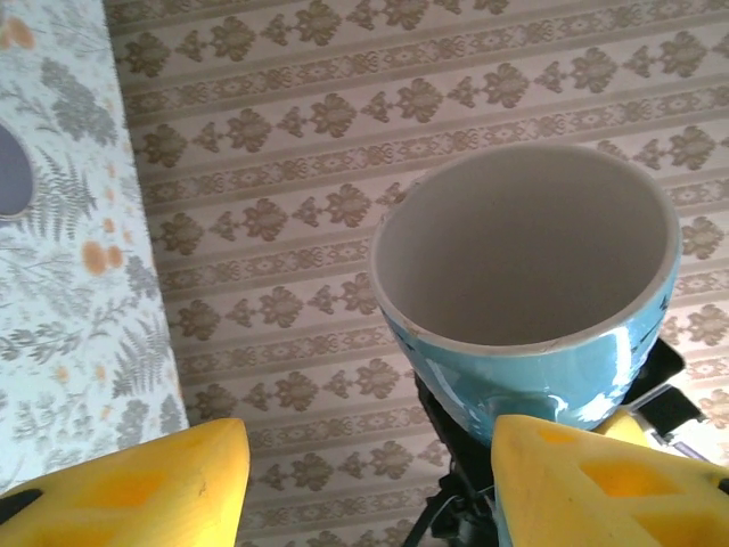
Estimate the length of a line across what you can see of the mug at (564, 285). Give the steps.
Physical size ~ 7.0 cm
Edges: (383, 313), (678, 268)
Size in pixels = sqrt((678 - 383)**2 + (313 - 268)**2) = 298 px
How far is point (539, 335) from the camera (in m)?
0.17
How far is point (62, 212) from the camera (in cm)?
46.8
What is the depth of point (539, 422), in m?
0.08
